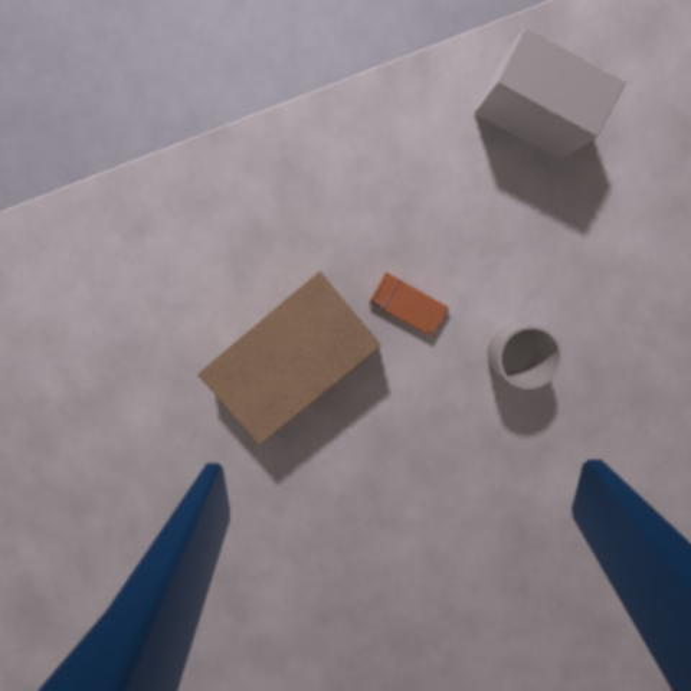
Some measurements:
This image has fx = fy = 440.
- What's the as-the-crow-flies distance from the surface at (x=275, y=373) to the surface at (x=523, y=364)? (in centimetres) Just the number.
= 22
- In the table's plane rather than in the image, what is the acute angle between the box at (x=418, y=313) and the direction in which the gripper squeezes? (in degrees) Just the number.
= 30
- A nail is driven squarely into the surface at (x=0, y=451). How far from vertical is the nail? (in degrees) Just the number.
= 0
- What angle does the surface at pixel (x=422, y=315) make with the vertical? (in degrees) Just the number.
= 90
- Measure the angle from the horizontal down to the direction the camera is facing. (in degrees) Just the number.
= 83
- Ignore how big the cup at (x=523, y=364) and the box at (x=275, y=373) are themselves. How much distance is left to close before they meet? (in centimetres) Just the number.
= 9
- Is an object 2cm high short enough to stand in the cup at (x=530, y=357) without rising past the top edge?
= Yes
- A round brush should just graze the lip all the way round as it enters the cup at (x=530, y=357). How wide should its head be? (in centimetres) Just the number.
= 5
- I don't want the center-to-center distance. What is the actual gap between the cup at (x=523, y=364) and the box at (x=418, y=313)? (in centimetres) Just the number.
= 5
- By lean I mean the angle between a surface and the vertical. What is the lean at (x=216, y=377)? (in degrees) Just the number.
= 90
